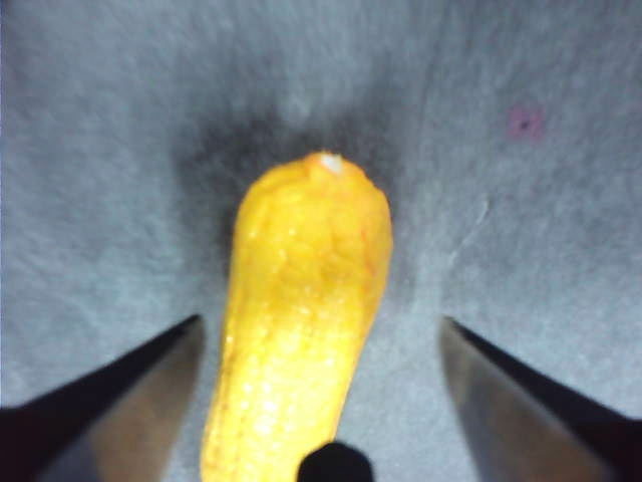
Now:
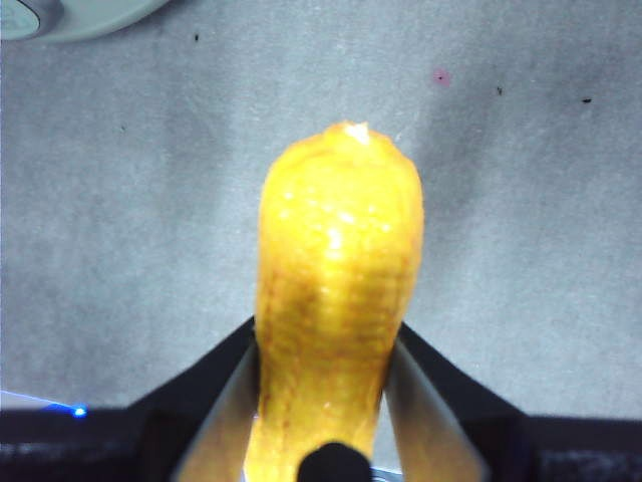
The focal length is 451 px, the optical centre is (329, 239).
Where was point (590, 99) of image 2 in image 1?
out of view
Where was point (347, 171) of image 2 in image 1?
moved
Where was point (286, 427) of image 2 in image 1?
moved
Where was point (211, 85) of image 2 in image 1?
[57, 233]
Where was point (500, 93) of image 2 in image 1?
out of view
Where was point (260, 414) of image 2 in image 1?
moved
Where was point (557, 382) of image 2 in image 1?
out of view
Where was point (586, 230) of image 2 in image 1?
out of view
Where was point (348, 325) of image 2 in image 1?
moved
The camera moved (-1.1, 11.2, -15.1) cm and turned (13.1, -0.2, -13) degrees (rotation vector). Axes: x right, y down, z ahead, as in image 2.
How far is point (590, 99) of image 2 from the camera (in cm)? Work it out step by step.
Match in image 1: out of view, so can't triangulate
Depth: about 28.0 cm
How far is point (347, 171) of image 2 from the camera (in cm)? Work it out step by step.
Match in image 1: it moved, so can't triangulate
Depth: about 9.8 cm
